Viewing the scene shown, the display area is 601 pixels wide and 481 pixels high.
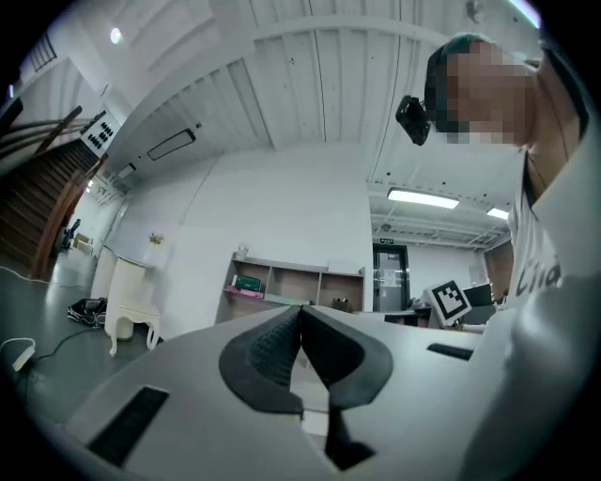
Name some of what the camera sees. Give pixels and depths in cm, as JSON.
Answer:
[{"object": "pack", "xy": [249, 284], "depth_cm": 81.0}]

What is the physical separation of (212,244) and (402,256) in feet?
14.147

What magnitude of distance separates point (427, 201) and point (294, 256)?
1.997 metres

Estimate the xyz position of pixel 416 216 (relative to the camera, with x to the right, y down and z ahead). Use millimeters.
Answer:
(2464, -480, 2494)

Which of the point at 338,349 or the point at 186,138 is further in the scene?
the point at 186,138

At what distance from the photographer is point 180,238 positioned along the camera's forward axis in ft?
4.204

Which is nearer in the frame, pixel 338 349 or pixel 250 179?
pixel 338 349

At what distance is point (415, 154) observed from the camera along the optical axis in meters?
1.406

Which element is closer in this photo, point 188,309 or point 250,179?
point 188,309

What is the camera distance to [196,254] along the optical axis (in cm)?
116.1

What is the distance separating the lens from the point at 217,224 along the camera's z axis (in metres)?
1.258

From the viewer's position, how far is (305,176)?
1.343 meters

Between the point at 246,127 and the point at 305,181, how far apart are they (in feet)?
3.914

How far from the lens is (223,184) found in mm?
1511

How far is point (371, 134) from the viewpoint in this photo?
53.97 inches

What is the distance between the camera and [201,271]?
1.083 m

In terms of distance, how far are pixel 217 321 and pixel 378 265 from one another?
375.2 cm

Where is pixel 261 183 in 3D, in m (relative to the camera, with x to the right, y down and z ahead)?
(-0.401, -0.579, 1.393)
